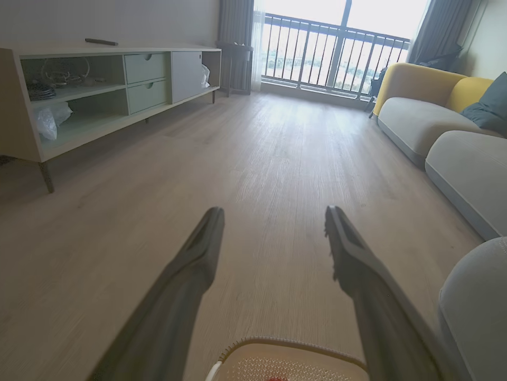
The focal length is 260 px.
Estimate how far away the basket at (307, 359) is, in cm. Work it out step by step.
Actual span ≈ 23.6 cm
Edges: (218, 359), (356, 359)
Span in the image = 356 - 218 = 138 px
Depth = focal length * actual span / span in the image = 260 * 23.6 / 138 = 44.5 cm
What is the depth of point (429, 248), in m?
1.05
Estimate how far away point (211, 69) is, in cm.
240.7
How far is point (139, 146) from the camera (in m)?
1.48
